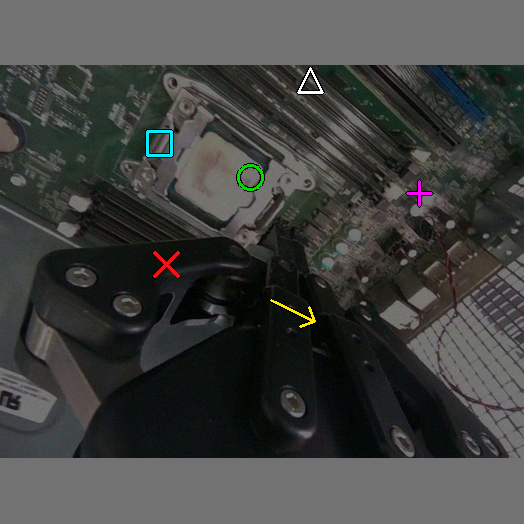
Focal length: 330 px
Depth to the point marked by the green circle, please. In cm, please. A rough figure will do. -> 19 cm
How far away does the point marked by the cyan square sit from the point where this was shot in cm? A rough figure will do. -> 18 cm
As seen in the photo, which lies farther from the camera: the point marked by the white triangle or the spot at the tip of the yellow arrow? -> The point marked by the white triangle
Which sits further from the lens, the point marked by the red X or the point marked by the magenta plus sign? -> The point marked by the magenta plus sign
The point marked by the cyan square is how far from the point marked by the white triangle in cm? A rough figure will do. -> 9 cm
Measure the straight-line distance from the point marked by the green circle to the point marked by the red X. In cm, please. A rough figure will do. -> 12 cm
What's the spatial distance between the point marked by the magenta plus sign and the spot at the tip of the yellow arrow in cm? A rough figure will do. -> 14 cm
